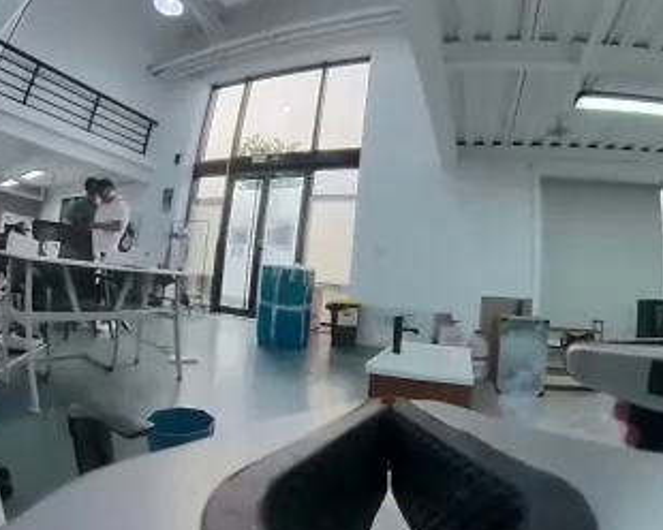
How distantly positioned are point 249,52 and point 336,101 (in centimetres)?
207.3

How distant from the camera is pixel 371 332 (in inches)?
158.83

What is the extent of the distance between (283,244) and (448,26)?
381.7 cm

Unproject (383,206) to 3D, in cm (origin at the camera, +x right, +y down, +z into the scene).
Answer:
(67.2, -76.4, 410.6)

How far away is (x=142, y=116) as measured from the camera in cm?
594.0

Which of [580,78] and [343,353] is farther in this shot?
[343,353]

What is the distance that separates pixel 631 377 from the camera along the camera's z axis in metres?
0.13

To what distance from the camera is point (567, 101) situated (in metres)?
2.29

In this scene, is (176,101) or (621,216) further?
(176,101)

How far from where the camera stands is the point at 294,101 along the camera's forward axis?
5.23 meters

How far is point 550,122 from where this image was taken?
107.61 inches

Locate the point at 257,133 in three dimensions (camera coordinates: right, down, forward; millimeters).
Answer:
(-1346, -2294, 5448)

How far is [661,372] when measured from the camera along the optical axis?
114mm

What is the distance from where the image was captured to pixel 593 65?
154.9 centimetres

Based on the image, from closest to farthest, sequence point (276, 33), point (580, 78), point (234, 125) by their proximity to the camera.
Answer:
point (580, 78)
point (276, 33)
point (234, 125)

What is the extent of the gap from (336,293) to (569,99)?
3676mm

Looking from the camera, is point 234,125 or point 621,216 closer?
point 621,216

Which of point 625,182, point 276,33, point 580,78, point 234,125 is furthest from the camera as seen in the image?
point 234,125

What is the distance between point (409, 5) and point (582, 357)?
6.634 ft

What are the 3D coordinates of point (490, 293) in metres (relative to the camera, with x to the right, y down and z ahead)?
(1.863, 0.366, 3.519)

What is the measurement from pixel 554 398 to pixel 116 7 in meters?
9.17

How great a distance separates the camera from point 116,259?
1.96 meters

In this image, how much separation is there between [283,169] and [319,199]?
847 mm
